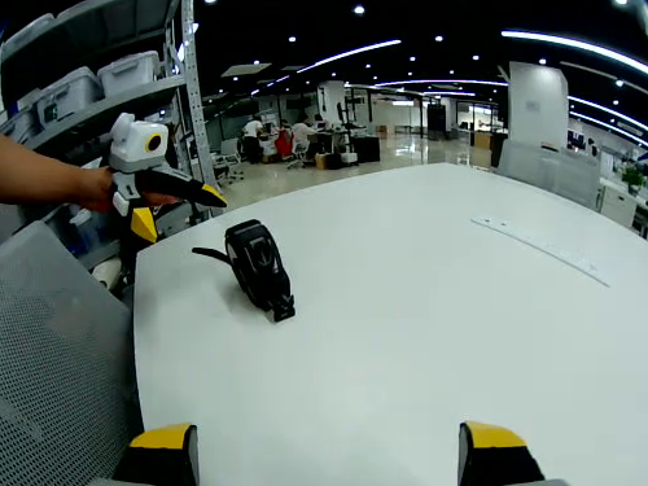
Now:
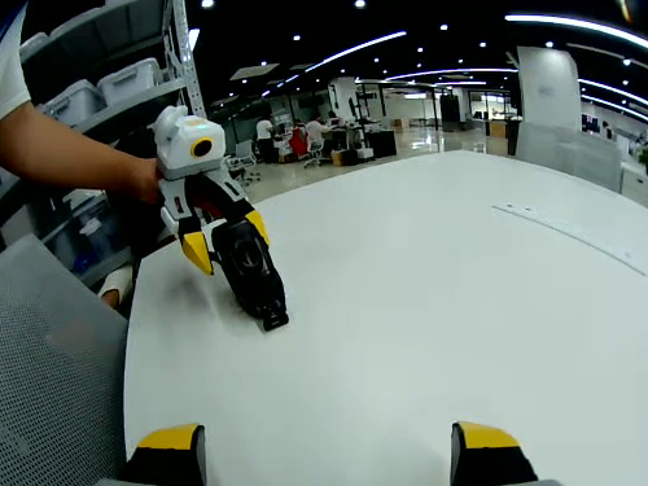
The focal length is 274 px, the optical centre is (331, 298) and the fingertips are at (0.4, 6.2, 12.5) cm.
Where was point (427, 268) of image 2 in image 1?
[412, 274]
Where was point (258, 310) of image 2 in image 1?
[269, 303]
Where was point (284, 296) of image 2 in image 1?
[289, 291]
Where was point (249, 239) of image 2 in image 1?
[263, 240]
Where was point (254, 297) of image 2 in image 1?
[263, 292]
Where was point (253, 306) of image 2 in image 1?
[263, 300]
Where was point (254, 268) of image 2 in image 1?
[267, 266]
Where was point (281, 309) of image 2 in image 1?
[289, 303]
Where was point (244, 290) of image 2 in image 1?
[254, 286]
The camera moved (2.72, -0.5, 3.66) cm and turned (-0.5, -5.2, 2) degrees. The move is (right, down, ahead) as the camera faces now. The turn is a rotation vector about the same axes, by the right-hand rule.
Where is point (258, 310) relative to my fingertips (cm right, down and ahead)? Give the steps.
Same point in image 1: (269, 303)
Lens distortion: small
With the camera's turn undone = (269, 303) rotated by (0.5, 5.2, -2) degrees = (295, 302)
Disparity in x = 295 - 258 = 37 px
Pixels from centre = 295 - 331 = -36 px
Depth = (focal length * move right - pixels from centre * move ahead) / disparity = (274 * 2.72 - (-36) * 3.66) / 37 = (745.28 - (-131.76)) / 37 = 877.04 / 37 = 23.7 cm
Right of the camera = (x - centre x) * depth / focal length = (258 - 331) * 23.7 / 274 = -6.3 cm
Down from the camera = (y - centre y) * depth / focal length = (310 - 298) * 23.7 / 274 = 1.0 cm
Offset = (right, down, depth) - fingertips = (-6.3, 1.0, 23.7) - (0.4, 6.2, 12.5) = (-6.7, -5.2, 11.2) cm
If I closed now, would that point be between the fingertips? no
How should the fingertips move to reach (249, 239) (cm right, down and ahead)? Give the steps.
Same point in image 1: (263, 240)
Lens distortion: small
With the camera's turn undone = (263, 240) rotated by (0.5, 5.2, -2) degrees = (287, 241)
Disparity in x = 287 - 249 = 38 px
Pixels from centre = 287 - 331 = -44 px
Depth = (focal length * move right - pixels from centre * move ahead) / disparity = (274 * 2.72 - (-44) * 3.66) / 38 = (745.28 - (-161.04)) / 38 = 906.32 / 38 = 23.9 cm
Right of the camera: about -7.4 cm
Down from the camera: about -5.4 cm
Offset = (right, down, depth) - fingertips = (-7.4, -5.4, 23.9) - (0.4, 6.2, 12.5) = (-7.8, -11.6, 11.4) cm
If I closed now, would that point be between the fingertips? no
